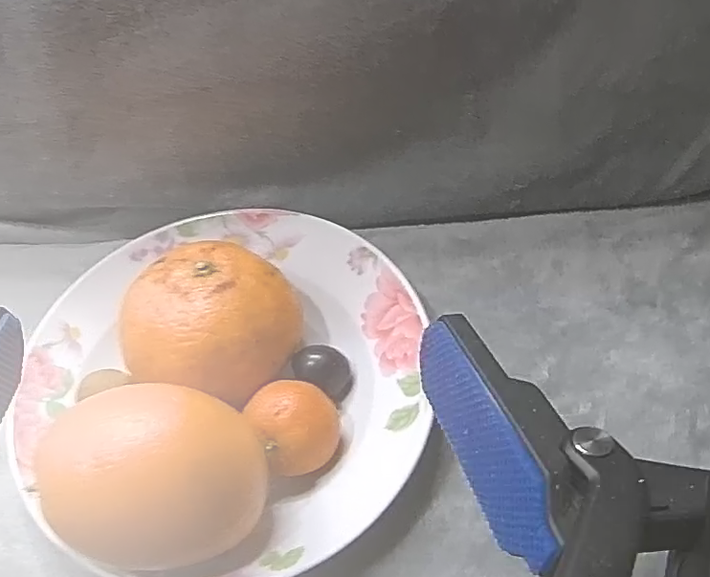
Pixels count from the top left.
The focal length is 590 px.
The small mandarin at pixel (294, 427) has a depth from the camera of 20.5 centimeters.
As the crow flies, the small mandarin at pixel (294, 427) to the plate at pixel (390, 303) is 6.6 centimeters.
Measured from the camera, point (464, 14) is 21.1 centimeters away.
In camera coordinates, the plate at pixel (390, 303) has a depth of 24.2 centimeters.
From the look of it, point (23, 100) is 23.7 centimeters from the camera.
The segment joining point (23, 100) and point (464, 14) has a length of 20.6 centimeters.
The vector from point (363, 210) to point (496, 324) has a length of 9.0 centimeters.
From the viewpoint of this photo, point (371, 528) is 21.1 centimeters away.
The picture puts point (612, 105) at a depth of 23.9 centimeters.
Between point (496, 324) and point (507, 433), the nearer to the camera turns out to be point (507, 433).
